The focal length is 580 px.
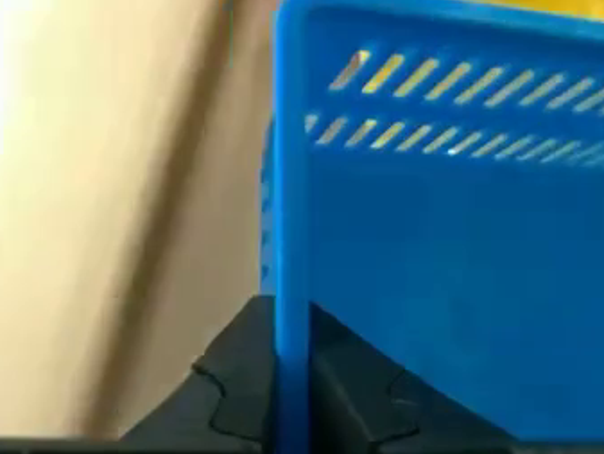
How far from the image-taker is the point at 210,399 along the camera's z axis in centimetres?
6.5

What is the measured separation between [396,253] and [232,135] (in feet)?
0.501

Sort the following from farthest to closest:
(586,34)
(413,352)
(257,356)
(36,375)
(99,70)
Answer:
1. (99,70)
2. (36,375)
3. (413,352)
4. (586,34)
5. (257,356)

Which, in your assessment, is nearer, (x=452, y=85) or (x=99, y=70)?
(x=452, y=85)

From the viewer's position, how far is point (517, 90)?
13.1cm

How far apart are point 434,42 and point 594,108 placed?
0.051 meters

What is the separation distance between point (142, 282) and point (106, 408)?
0.191 feet

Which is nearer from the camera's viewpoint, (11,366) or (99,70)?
(11,366)

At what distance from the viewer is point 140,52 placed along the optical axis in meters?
0.307

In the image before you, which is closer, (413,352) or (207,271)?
(413,352)

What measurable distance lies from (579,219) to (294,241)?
0.368 ft

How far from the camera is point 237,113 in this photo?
28.7cm

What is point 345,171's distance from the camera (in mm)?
153

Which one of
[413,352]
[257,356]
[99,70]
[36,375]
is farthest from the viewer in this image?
[99,70]

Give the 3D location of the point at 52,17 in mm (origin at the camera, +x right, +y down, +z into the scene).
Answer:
(-145, -123, 323)

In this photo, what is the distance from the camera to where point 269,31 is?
0.299 metres

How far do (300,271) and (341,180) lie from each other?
0.070m

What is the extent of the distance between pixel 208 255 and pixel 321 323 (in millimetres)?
182

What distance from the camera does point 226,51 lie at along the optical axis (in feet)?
0.982

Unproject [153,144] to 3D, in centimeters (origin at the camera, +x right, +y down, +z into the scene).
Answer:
(-7.6, -4.2, 28.9)

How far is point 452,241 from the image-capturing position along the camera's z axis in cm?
15.7

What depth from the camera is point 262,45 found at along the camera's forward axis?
297mm

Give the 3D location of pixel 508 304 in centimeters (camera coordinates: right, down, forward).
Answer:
(5.3, 2.0, 15.9)
